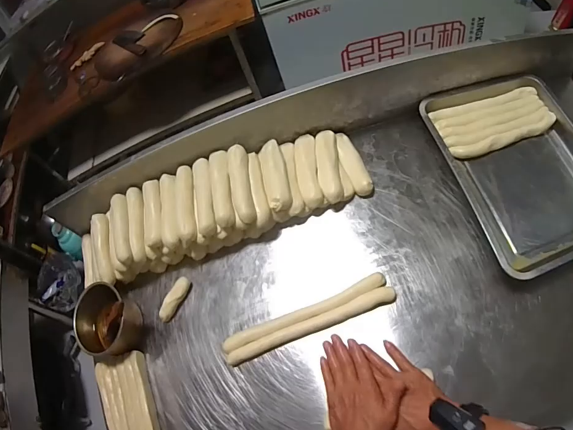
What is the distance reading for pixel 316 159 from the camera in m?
0.672

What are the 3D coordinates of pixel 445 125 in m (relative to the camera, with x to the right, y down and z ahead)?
(0.297, -0.176, 0.668)

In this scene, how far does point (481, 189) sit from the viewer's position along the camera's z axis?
0.606m

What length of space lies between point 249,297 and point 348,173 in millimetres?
277

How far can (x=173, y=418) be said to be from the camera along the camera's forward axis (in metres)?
0.582

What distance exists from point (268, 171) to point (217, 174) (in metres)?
0.090

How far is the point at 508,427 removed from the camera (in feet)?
1.117

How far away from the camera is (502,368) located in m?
0.470

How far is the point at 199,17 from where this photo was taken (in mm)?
1189

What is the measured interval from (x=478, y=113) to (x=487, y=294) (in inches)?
14.33

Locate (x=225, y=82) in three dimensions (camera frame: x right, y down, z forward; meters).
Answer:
(-0.271, -0.542, 1.497)

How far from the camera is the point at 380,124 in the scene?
2.392 feet

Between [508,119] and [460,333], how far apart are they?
43.2 cm

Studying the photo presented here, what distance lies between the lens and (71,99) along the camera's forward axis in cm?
123.0

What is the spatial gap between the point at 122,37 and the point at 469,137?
1.264 m

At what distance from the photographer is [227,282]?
0.661 metres

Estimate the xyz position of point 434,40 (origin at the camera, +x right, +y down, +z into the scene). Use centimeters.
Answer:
(54.2, -69.8, 129.0)
